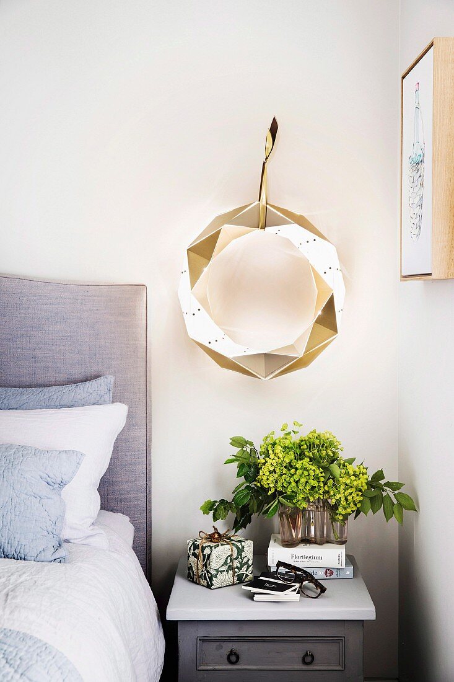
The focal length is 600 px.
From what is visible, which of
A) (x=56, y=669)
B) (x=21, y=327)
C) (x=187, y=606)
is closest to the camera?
(x=56, y=669)

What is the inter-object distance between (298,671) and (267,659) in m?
0.10

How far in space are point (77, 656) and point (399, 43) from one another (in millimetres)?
2143

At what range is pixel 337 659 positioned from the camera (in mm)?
1744

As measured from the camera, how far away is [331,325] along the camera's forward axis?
205 centimetres

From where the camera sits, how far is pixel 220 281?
2.13 metres

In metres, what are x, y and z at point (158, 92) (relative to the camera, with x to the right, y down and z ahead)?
(-0.25, -0.91, 2.19)

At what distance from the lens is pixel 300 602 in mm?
1747

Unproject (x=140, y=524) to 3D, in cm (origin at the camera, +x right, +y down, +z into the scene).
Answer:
(-30, 65, 209)

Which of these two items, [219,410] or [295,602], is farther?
[219,410]

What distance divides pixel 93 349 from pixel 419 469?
117 cm

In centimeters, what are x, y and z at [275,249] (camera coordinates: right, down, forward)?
(17, -33, 212)

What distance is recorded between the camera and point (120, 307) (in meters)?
2.11

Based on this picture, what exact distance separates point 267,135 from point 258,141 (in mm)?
114

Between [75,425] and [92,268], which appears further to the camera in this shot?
[92,268]

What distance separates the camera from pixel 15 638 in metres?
1.11

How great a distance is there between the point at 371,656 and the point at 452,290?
1.39 m

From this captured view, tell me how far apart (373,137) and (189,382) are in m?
1.11

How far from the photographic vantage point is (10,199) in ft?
7.28

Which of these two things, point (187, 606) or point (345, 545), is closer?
point (187, 606)

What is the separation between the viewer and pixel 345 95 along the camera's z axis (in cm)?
216

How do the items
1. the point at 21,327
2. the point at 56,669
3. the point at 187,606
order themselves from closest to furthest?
the point at 56,669 → the point at 187,606 → the point at 21,327

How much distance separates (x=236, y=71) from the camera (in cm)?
217
